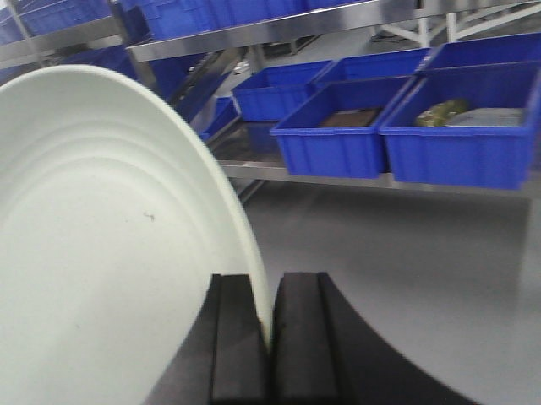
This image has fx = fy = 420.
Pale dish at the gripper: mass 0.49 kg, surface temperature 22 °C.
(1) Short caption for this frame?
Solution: Pale dish at gripper, blue bins behind
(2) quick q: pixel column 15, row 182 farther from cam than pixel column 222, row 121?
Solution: No.
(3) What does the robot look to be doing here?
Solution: It seems to be holding or handling a pale dish by its rim.
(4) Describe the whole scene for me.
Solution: A large off-white, rounded dish fills the left side of the view, right by the dark gripper fingers at the bottom. Behind it is a plain grey surface, with open blue bins on metal shelving further back. A couple of the bins have items in them.
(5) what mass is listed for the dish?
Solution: The dish's mass is listed as 0.49 kg.
